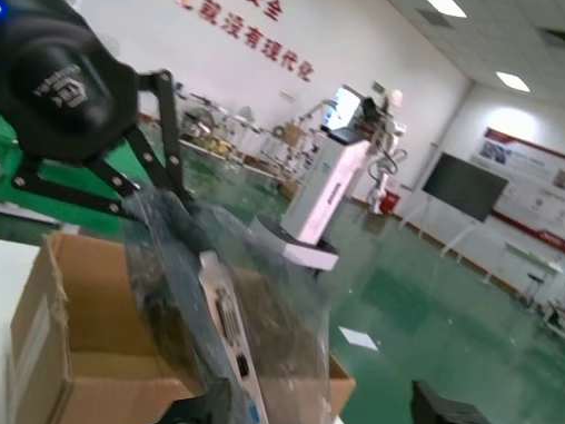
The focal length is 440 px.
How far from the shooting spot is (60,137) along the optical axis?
0.245 meters

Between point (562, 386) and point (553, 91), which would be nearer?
point (562, 386)

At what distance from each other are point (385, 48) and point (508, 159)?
2539 mm

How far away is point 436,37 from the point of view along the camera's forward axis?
6.564 meters

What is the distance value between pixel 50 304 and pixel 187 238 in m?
0.248

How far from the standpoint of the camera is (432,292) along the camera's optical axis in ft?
15.475

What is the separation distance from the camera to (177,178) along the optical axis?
27.7 centimetres

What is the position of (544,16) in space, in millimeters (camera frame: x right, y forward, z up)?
(2833, 4626, 2120)

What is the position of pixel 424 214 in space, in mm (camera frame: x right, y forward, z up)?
(2343, 7125, -38)

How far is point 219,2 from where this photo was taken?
5.577 meters

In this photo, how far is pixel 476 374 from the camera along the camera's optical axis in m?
3.161

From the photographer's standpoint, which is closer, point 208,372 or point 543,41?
point 208,372

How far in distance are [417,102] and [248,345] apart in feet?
24.092

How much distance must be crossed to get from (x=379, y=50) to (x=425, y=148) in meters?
1.830

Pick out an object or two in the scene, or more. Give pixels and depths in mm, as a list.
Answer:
- graphics card (224, 327): 222 mm

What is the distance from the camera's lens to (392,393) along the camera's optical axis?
2.389 meters

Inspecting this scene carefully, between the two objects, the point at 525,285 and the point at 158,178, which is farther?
the point at 525,285

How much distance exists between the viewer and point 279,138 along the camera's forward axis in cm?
616.9
